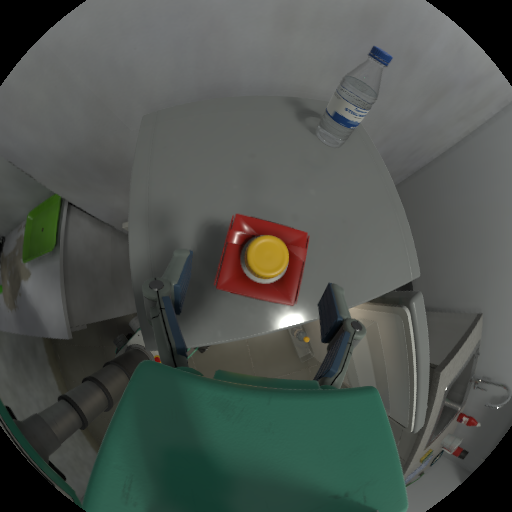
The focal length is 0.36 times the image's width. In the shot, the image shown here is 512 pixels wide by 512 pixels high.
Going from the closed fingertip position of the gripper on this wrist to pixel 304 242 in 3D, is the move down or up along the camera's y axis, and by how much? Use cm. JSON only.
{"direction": "up", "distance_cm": 2.9}

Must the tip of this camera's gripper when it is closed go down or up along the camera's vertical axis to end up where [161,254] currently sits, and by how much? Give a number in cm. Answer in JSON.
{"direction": "up", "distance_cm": 2.2}

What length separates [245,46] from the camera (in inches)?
7.87

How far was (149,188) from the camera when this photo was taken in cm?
24.5

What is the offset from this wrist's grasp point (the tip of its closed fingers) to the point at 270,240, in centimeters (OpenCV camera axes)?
(0.6, -2.9, -1.6)

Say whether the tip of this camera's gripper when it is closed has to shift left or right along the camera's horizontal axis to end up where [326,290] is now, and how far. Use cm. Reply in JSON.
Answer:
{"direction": "right", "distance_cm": 5.0}

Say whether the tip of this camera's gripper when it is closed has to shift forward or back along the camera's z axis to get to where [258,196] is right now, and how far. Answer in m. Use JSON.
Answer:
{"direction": "forward", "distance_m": 0.135}

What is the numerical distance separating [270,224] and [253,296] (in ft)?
0.165

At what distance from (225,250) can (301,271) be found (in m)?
0.054

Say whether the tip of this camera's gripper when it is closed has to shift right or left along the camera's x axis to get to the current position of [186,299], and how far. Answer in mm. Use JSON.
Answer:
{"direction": "left", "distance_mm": 94}

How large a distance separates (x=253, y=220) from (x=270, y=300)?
0.055 metres

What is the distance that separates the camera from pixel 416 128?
43.5cm

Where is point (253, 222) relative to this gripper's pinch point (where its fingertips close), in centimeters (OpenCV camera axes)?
(-0.4, -4.3, 0.0)

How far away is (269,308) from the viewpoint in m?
0.237

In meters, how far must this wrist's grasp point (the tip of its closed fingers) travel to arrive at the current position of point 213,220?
0.153

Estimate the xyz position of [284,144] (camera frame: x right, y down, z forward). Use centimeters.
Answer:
(5.0, -19.7, 28.3)

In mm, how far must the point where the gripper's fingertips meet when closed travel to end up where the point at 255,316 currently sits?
123

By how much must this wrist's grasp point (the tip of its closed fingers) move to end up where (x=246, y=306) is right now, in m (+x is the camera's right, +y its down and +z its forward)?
(-0.015, 0.046, 0.109)

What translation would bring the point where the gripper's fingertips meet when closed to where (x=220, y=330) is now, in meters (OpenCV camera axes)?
(-0.049, 0.077, 0.100)

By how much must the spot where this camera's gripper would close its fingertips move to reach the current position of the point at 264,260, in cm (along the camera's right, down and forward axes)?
(0.2, -1.7, -1.8)
